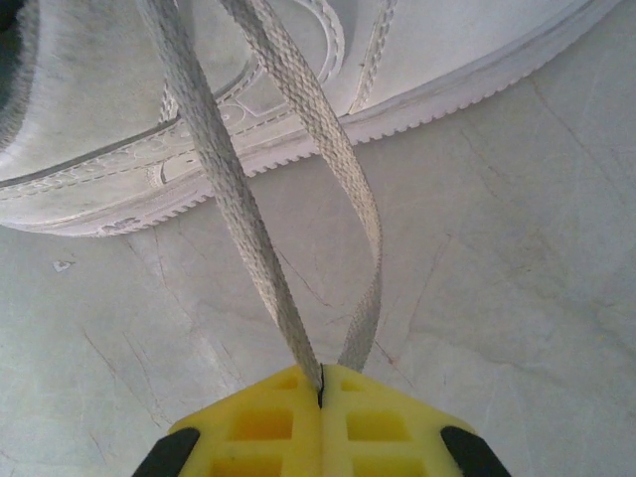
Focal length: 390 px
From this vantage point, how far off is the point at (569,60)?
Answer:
0.147 m
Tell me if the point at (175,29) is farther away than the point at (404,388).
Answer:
no
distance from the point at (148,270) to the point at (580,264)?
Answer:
0.183 m
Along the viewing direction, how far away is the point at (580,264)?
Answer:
0.151 m
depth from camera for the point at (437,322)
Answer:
0.161 m
